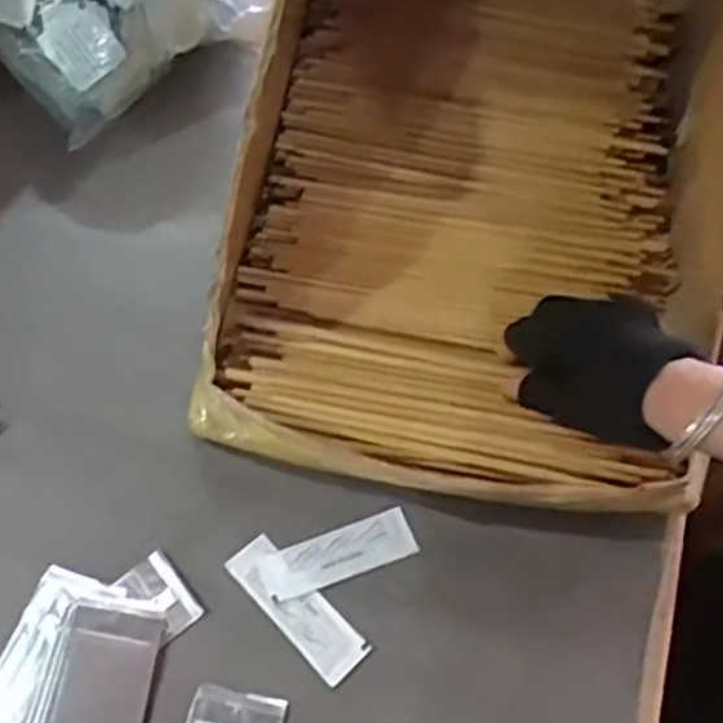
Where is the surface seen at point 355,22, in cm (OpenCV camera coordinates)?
(-0.5, -26.7, 66.1)

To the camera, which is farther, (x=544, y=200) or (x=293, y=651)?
(x=544, y=200)

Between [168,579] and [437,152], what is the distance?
1.151ft

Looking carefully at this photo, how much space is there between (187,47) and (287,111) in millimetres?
140

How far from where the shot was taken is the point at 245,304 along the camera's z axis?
575 mm

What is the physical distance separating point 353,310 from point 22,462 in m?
0.233

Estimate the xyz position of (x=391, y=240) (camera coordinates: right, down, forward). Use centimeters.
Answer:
(2.1, -8.5, 58.9)

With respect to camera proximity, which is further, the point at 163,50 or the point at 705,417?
the point at 163,50

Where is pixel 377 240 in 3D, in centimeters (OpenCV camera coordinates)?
(1.1, -8.4, 58.8)

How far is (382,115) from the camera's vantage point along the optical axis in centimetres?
62.7

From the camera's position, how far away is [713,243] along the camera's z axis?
1.799ft

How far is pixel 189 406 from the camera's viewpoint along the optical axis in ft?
1.752

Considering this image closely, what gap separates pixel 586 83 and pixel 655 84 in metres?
0.070

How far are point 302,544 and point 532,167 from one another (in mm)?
313

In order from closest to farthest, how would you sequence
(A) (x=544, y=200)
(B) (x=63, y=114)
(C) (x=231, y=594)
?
1. (C) (x=231, y=594)
2. (A) (x=544, y=200)
3. (B) (x=63, y=114)

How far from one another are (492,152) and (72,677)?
0.439 meters

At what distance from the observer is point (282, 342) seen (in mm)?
552

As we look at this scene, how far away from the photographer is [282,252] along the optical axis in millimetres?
592

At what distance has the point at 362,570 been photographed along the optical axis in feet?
1.628

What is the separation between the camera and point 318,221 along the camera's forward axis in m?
0.594

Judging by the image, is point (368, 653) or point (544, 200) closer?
point (368, 653)

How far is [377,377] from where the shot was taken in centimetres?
54.3

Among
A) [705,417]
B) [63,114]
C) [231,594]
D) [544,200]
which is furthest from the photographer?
[63,114]
